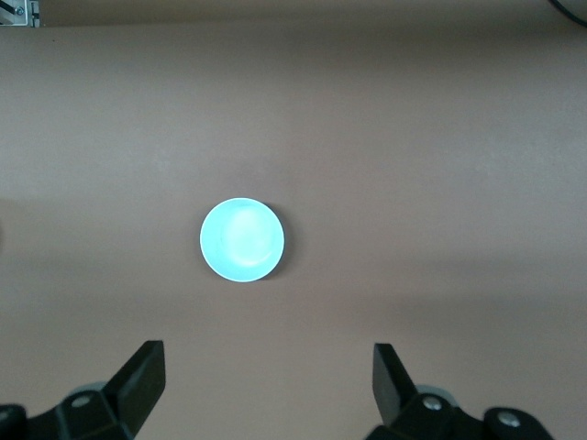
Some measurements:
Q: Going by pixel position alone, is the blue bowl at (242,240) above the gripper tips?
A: yes
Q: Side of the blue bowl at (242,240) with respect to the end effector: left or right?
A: left
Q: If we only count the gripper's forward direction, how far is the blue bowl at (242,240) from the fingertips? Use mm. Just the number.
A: 380
